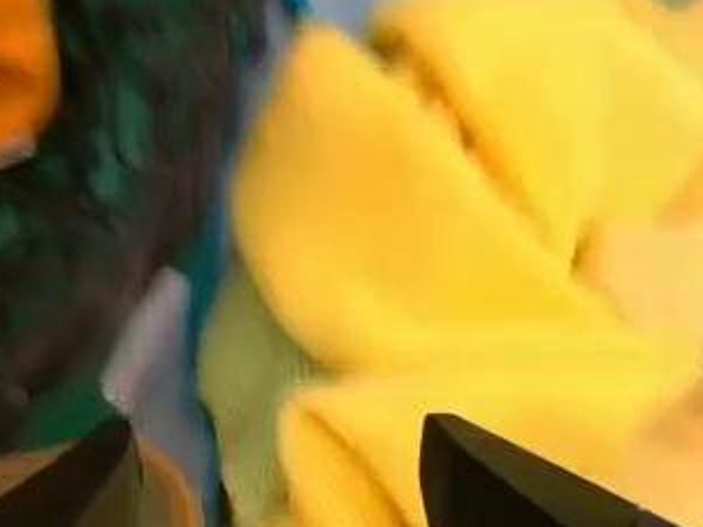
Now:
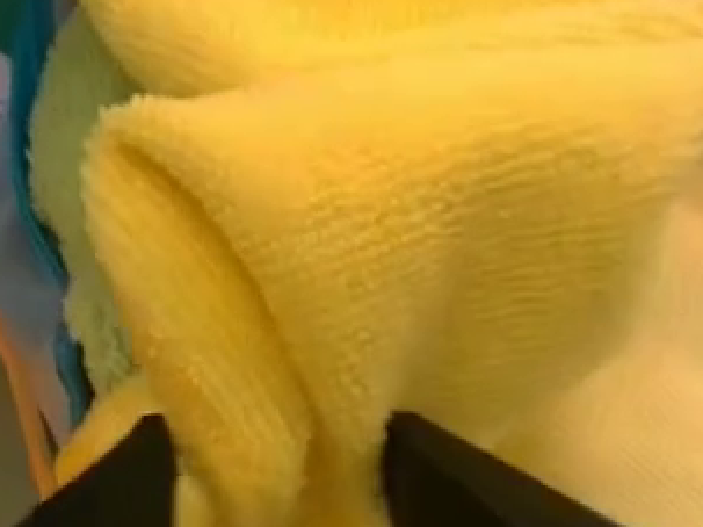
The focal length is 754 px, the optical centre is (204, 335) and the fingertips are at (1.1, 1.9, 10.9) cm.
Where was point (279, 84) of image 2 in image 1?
[395, 376]
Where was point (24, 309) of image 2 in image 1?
[188, 463]
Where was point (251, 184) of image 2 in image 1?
[378, 432]
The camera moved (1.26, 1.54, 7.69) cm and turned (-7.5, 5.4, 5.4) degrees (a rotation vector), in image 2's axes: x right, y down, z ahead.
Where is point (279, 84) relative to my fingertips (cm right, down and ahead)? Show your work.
In image 1: (395, 376)
Lens distortion: small
Without the rotation = (395, 376) rotated by (7.5, -5.4, -5.4) degrees = (320, 263)
Disparity in y = 263 - 84 = 179 px
Pixels from centre = 263 - 335 = -72 px
Depth = (focal length · move down - pixels from centre · move ahead) / disparity = (754 · 1.54 - (-72) · 7.69) / 179 = (1161.16 - (-553.68)) / 179 = 1714.84 / 179 = 9.6 cm
Right of the camera = (x - centre x) · depth / focal length = (279 - 204) · 9.6 / 754 = 1.0 cm
Down from the camera = (y - centre y) · depth / focal length = (84 - 335) · 9.6 / 754 = -3.2 cm
From the fingertips = (right, down, depth) - fingertips = (1.0, -3.2, 9.6) - (1.1, 1.9, 10.9) = (-0.1, -5.1, -1.3) cm
Between the fingers? no
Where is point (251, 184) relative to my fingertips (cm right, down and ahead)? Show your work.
In image 1: (378, 432)
Lens distortion: small
Without the rotation = (378, 432) rotated by (7.5, -5.4, -5.4) degrees = (307, 319)
Disparity in y = 319 - 184 = 135 px
Pixels from centre = 319 - 335 = -16 px
Depth = (focal length · move down - pixels from centre · move ahead) / disparity = (754 · 1.54 - (-16) · 7.69) / 135 = (1161.16 - (-123.04)) / 135 = 1284.2 / 135 = 9.5 cm
Right of the camera = (x - centre x) · depth / focal length = (251 - 204) · 9.5 / 754 = 0.6 cm
Down from the camera = (y - centre y) · depth / focal length = (184 - 335) · 9.5 / 754 = -1.9 cm
From the fingertips = (right, down, depth) - fingertips = (0.6, -1.9, 9.5) - (1.1, 1.9, 10.9) = (-0.5, -3.8, -1.4) cm
Between the fingers? no
